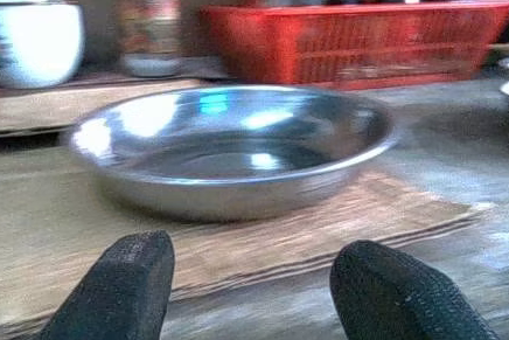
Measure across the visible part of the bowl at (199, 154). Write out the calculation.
Physical size ~ 12.9 cm
Opposite edges: (86, 161), (393, 144)
Apparent size = sqrt((393 - 86)**2 + (161 - 144)**2) = 307 px
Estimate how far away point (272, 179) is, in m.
0.177
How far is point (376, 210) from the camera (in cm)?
20.1
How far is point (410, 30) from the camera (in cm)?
47.5
